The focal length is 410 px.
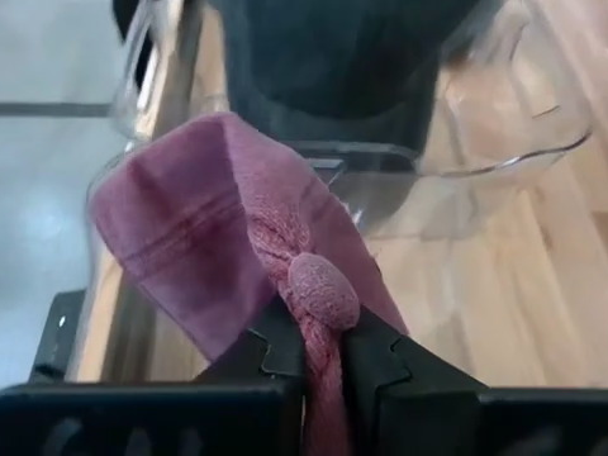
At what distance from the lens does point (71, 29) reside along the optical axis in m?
1.60

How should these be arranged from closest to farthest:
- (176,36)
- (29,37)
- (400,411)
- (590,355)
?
(400,411) < (590,355) < (176,36) < (29,37)

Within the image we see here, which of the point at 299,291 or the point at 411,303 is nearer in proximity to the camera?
the point at 299,291

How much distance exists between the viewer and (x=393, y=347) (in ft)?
0.23

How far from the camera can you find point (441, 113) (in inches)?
14.62

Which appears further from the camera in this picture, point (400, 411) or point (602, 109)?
point (602, 109)

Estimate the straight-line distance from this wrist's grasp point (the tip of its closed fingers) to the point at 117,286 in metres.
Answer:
0.18

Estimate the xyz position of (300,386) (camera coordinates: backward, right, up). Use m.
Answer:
(-0.066, -0.001, -0.026)

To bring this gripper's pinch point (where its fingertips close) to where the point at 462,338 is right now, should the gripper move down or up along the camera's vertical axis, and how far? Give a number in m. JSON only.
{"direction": "down", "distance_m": 0.052}

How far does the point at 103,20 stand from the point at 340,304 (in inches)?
77.31

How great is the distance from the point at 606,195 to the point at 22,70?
5.974 feet

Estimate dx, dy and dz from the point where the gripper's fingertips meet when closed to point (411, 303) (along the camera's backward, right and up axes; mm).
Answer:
(-171, 68, -31)

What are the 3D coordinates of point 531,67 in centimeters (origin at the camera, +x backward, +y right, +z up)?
(-41.0, 22.0, 15.6)

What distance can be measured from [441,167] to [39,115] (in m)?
1.50

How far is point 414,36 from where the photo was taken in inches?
8.76

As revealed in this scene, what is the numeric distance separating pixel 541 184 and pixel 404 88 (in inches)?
6.44

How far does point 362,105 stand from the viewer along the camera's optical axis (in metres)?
0.25

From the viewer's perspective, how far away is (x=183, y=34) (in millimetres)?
377

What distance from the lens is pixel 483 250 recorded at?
0.999ft

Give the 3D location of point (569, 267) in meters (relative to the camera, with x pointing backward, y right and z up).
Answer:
(-0.301, 0.189, -0.029)

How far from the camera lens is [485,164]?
0.35 m

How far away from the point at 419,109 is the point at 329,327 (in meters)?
0.23

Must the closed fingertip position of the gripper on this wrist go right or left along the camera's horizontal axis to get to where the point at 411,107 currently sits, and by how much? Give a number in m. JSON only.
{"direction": "right", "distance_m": 0.063}

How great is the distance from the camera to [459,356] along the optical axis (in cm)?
26.4

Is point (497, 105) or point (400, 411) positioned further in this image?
point (497, 105)

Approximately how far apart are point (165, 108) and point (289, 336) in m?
0.30

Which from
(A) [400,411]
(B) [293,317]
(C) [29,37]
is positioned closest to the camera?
(A) [400,411]
